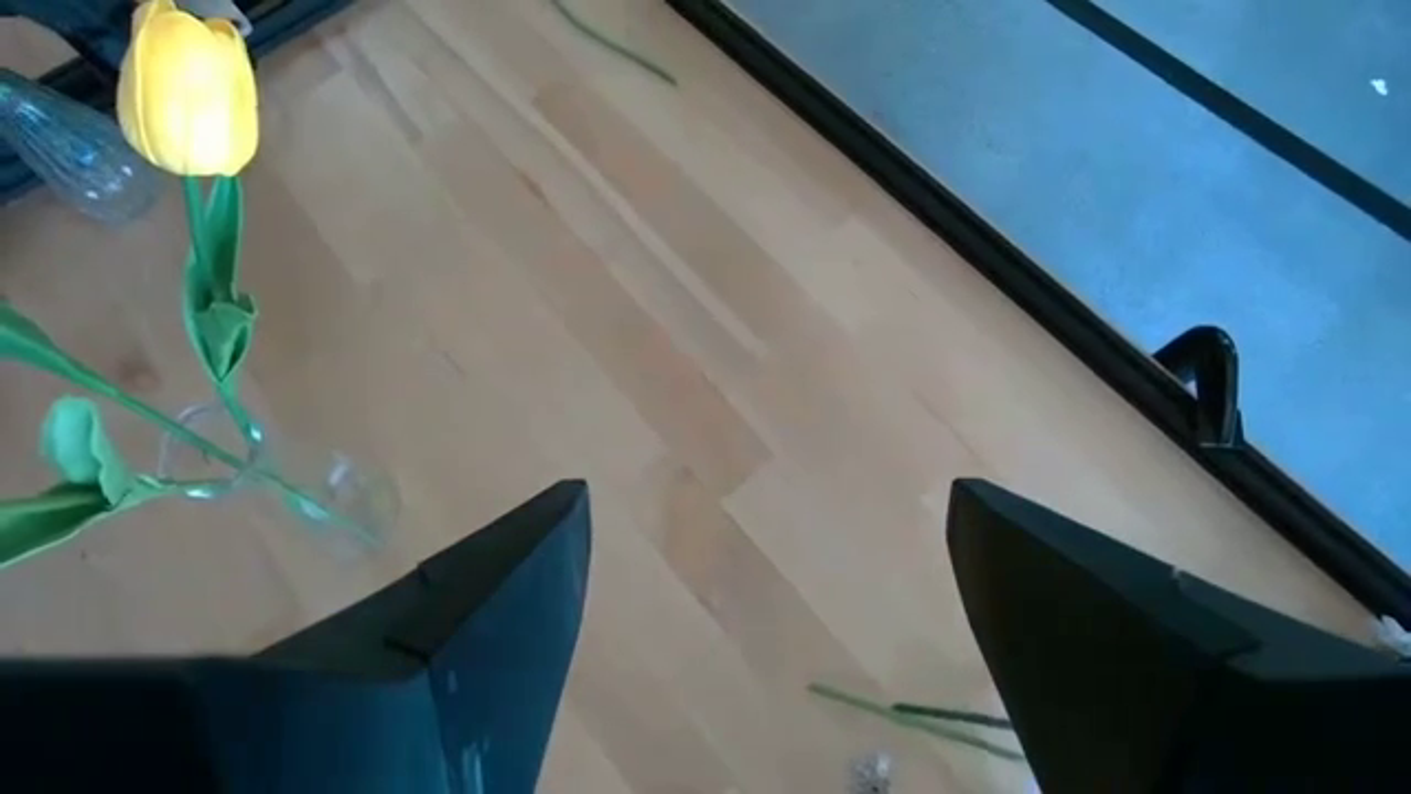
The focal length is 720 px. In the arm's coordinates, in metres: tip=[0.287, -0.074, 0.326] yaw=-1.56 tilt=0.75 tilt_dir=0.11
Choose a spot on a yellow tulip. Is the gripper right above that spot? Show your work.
Yellow tulip: pixel (188, 117)
Going straight down, the gripper lands at: (773, 641)
Error right in the image: about -0.162 m
Error up in the image: about 0.125 m
Image right, in the arm's axes = (cos(yaw), sin(yaw)) = (cos(-1.56), sin(-1.56)) = (0.011, -1.000)
Image up, in the arm's axes = (-sin(yaw), cos(yaw)) = (1.000, 0.011)
Move = error right * image right + error up * image up = -0.162 * (0.011, -1.000) + 0.125 * (1.000, 0.011) = (0.123, 0.163) m
New position = tip + move = (0.287, -0.074) + (0.123, 0.163) = (0.410, 0.089) m
Distance to move = sqrt(0.123^2 + 0.163^2) = 0.204 m
Lined up (within 0.02 m)? 0.204 >= 0.02, so no
